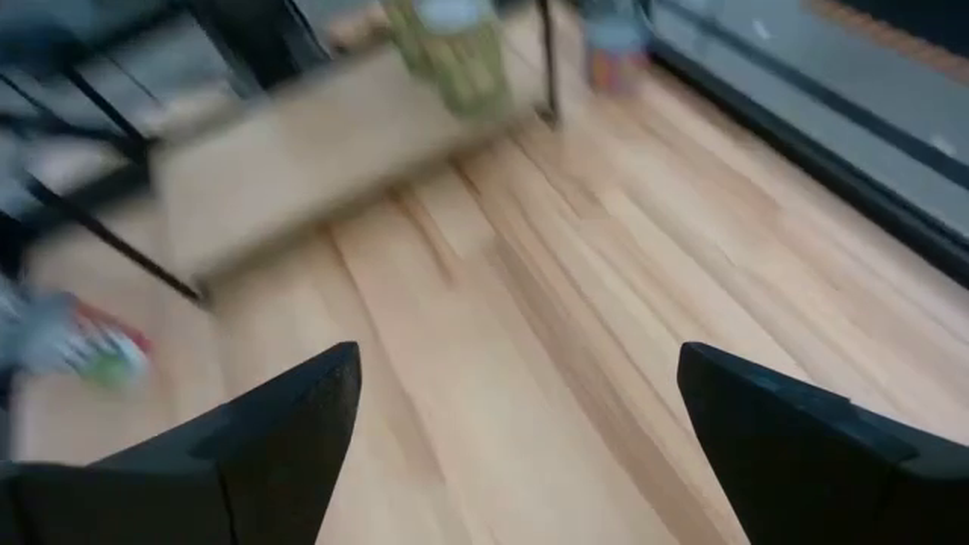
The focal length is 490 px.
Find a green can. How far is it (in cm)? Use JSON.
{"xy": [459, 21], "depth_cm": 39.9}
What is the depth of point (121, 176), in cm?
59.9
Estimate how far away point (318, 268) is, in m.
0.478
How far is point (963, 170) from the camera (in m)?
1.300
